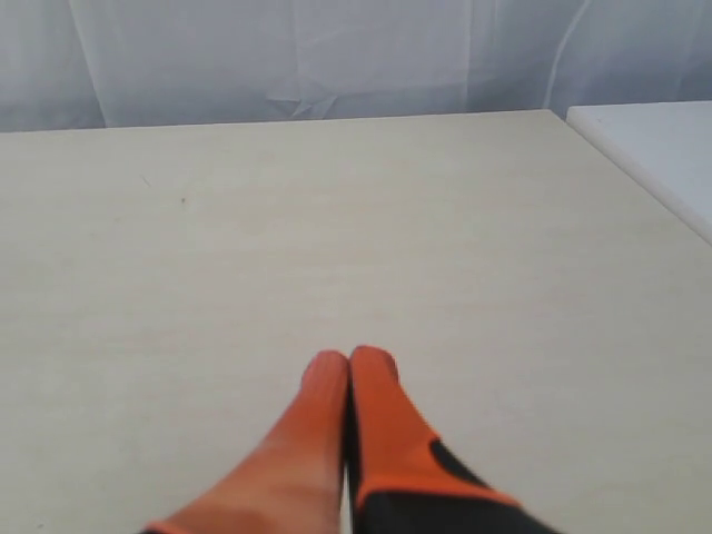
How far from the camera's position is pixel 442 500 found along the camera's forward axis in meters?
0.066

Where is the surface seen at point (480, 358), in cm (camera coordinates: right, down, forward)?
(8.1, 7.4, 35.4)

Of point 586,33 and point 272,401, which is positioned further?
point 586,33

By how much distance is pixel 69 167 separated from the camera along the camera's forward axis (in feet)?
1.836

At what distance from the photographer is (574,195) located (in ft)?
1.716

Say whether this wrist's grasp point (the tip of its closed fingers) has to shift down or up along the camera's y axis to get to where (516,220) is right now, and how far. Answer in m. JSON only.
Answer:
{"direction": "up", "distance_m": 0.052}

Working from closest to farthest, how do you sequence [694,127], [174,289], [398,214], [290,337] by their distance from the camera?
[290,337], [174,289], [398,214], [694,127]

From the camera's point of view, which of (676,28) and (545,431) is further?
(676,28)

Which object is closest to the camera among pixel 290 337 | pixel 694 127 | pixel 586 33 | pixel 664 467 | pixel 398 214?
pixel 664 467

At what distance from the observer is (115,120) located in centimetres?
70.0

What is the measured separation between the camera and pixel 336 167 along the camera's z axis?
1.863 ft

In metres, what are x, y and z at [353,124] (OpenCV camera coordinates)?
(-0.001, -0.143, 0.659)

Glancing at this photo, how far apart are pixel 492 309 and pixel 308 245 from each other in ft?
0.514

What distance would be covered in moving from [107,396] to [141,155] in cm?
32.6

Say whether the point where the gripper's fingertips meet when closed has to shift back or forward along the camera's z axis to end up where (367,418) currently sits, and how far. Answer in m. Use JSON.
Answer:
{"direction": "back", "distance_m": 0.033}

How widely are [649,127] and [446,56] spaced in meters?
0.252

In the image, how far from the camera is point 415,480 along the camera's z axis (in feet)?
0.231

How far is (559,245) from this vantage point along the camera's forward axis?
0.457 metres

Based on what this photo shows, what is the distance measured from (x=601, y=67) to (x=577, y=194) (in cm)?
30.1

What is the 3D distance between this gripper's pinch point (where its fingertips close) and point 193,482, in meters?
0.205

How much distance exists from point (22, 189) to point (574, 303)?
1.632ft

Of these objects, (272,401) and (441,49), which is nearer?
(272,401)

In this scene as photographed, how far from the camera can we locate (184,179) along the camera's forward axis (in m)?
0.543

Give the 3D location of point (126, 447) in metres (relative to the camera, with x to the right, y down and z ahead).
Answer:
(-0.124, 0.111, 0.300)

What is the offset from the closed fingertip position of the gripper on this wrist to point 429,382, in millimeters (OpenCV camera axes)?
(47, 54, 218)

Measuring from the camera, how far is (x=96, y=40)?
0.644 meters

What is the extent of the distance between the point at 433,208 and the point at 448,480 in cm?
44.0
